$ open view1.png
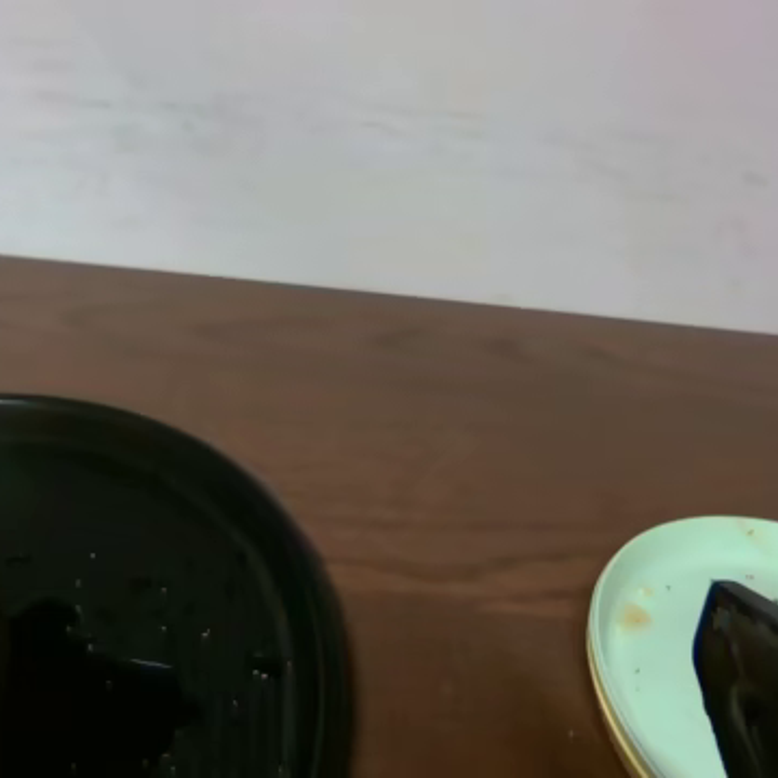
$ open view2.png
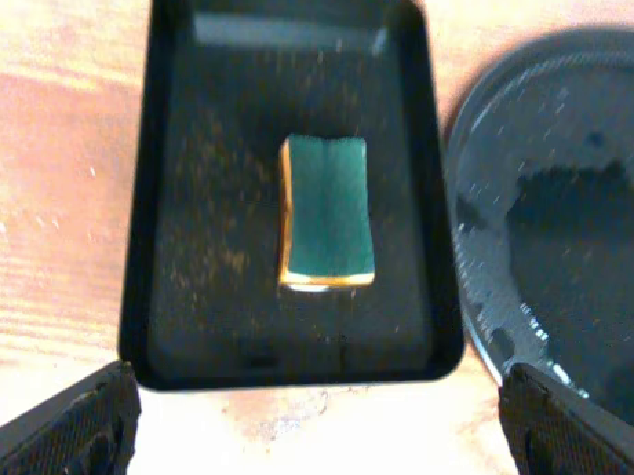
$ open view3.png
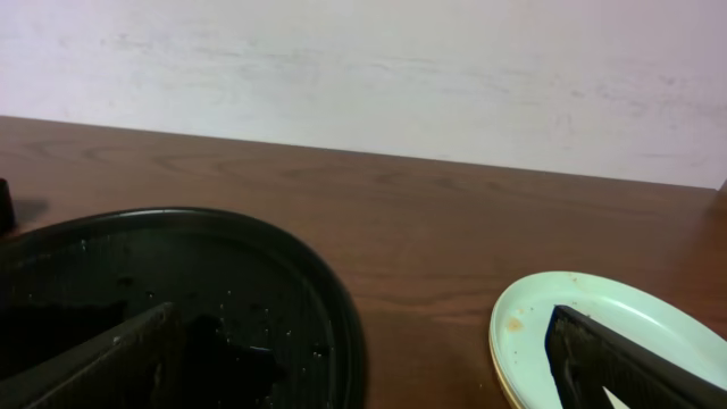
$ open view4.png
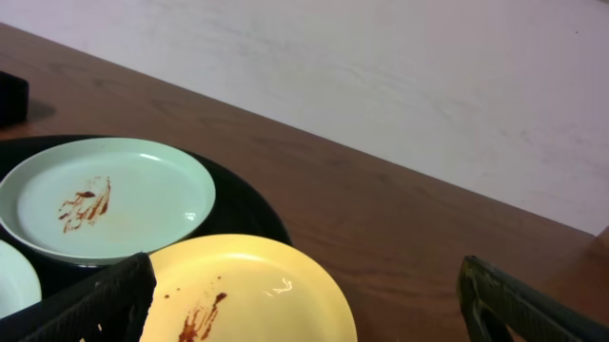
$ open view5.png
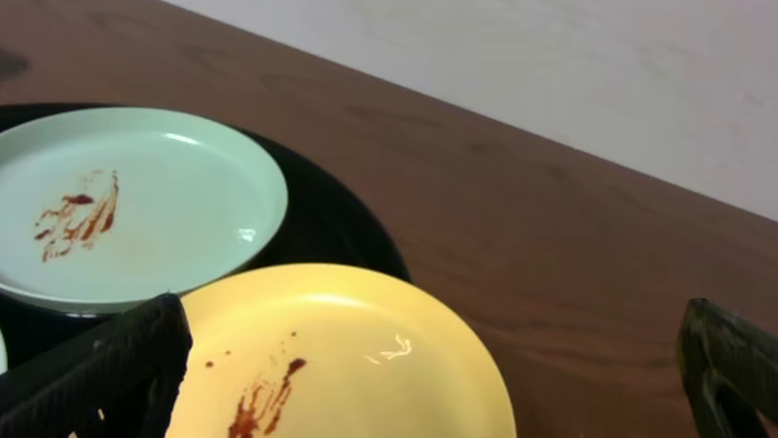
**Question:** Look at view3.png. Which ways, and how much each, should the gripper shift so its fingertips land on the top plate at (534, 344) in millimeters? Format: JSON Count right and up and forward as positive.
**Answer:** {"right_mm": 134, "up_mm": -148, "forward_mm": 143}

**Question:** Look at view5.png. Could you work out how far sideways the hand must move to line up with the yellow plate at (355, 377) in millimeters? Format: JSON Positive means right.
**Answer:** {"right_mm": -35}

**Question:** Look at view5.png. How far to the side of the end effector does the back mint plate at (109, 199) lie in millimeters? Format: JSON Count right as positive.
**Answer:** {"right_mm": -198}

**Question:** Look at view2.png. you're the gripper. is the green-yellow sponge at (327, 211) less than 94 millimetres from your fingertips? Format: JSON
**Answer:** {"result": false}

